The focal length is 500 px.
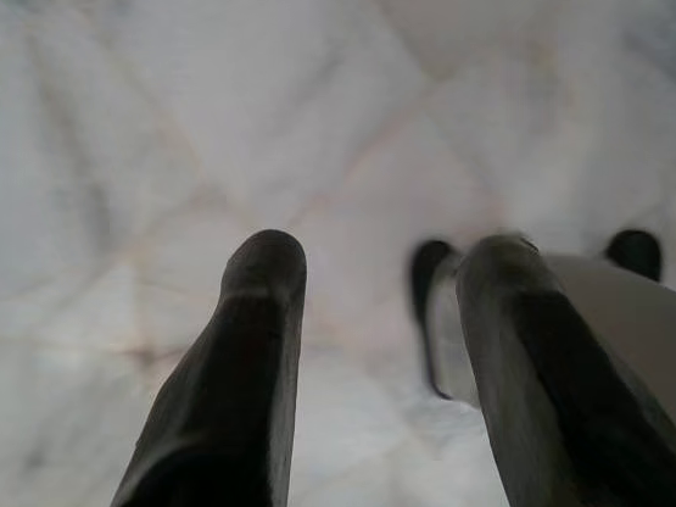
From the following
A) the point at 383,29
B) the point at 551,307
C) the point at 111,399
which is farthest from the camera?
the point at 111,399

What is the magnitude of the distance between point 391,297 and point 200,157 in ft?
0.975

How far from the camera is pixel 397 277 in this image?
616mm

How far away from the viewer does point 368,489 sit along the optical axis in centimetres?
65.0

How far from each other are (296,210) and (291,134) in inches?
3.67

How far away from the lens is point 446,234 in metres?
0.606

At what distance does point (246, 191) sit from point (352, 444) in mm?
353

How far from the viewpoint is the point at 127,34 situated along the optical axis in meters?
0.610

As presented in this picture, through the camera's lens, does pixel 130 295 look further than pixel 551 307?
Yes

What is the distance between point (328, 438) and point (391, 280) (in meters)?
0.223

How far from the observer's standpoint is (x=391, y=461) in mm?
643

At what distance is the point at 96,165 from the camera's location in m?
0.632

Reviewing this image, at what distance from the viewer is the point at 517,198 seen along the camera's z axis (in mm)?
595

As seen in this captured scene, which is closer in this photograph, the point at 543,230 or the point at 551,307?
the point at 551,307

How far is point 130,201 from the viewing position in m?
0.633

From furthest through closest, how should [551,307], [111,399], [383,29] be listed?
[111,399] > [383,29] > [551,307]

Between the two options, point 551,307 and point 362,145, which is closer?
point 551,307

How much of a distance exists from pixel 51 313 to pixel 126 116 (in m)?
0.282

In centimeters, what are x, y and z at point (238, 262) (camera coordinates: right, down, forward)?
(-1.8, 0.2, 9.1)

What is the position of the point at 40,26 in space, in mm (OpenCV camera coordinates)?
(-375, -287, 619)

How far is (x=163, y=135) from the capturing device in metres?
0.619

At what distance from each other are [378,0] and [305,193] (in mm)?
246

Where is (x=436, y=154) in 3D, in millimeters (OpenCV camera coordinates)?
(120, -120, 596)
